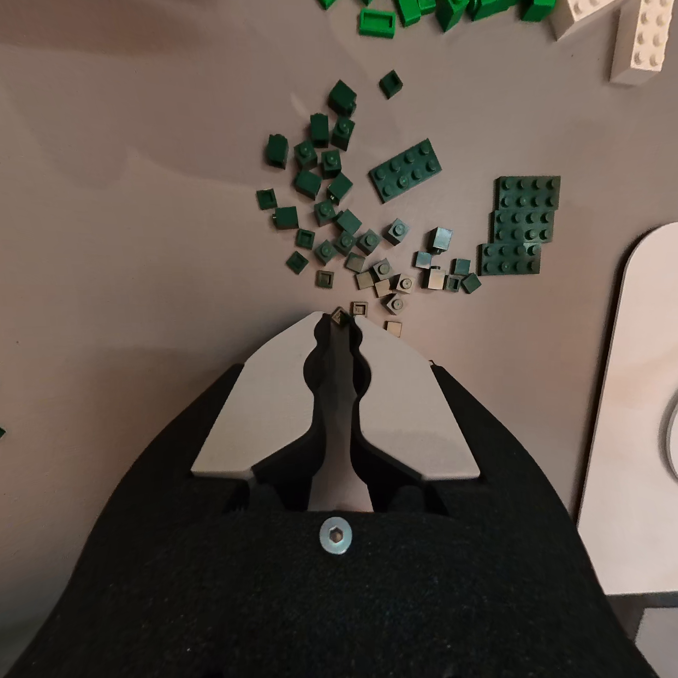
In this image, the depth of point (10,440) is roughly 139 millimeters.
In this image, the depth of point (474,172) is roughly 142 millimeters.
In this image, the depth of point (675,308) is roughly 158 millimeters.
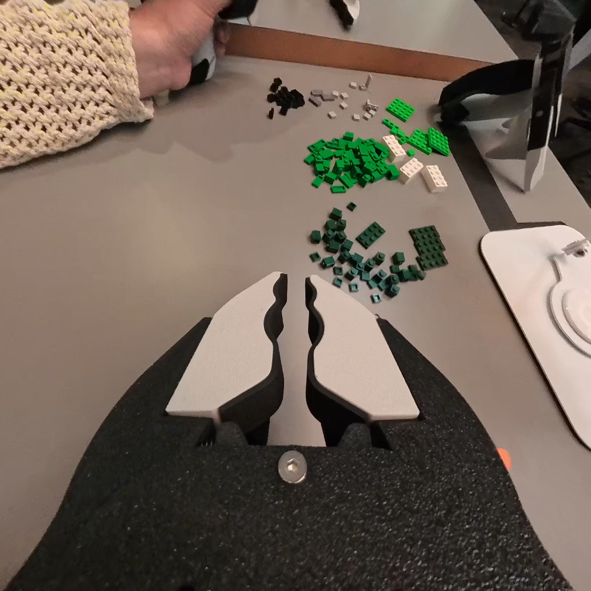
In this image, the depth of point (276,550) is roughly 40 millimeters.
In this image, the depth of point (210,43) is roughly 256 millimeters.
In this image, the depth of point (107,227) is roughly 208 millimeters.
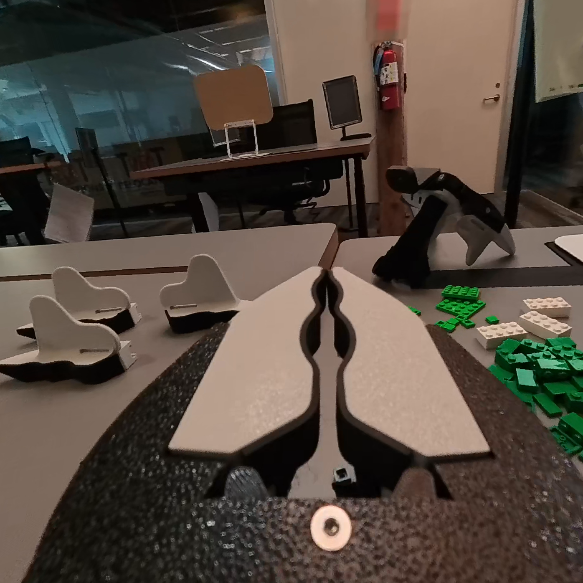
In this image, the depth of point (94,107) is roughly 4177 millimeters.
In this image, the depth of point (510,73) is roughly 2884 millimeters.
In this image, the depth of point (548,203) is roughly 2765 millimeters.
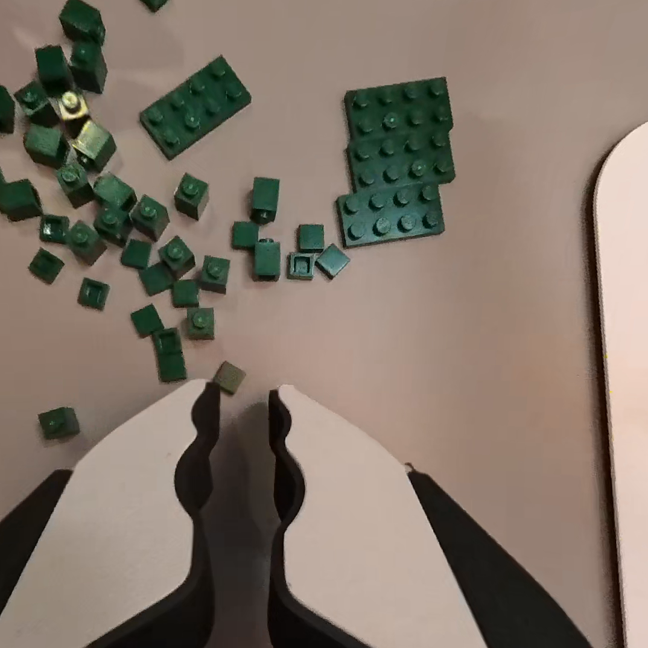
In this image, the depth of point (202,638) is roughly 67 millimeters.
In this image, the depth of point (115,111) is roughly 162 millimeters.
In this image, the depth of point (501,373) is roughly 169 millimeters.
